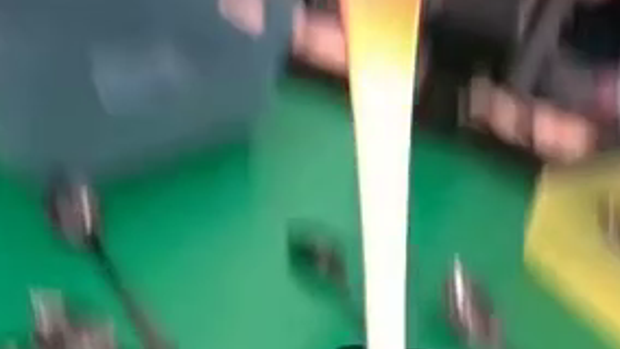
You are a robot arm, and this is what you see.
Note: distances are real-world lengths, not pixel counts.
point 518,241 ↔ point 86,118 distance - 365 mm
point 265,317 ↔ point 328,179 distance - 187 mm
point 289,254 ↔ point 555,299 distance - 216 mm
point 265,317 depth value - 450 mm
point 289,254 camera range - 512 mm
